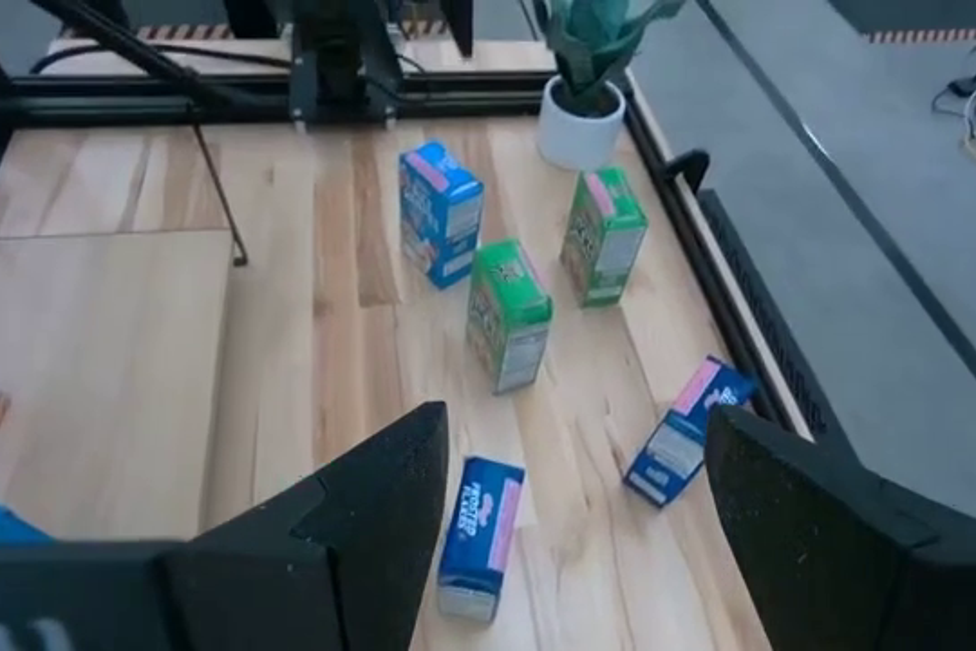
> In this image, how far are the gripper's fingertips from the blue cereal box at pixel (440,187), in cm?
roughly 43.4 centimetres
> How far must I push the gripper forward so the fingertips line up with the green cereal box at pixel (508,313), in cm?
roughly 32.9 centimetres
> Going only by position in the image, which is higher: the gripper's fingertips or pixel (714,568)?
the gripper's fingertips
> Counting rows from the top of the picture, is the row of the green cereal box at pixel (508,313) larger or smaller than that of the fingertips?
smaller
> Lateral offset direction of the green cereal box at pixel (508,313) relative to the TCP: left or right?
left
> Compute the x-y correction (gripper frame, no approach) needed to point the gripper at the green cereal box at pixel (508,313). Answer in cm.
2.5 centimetres left, 9.0 centimetres down
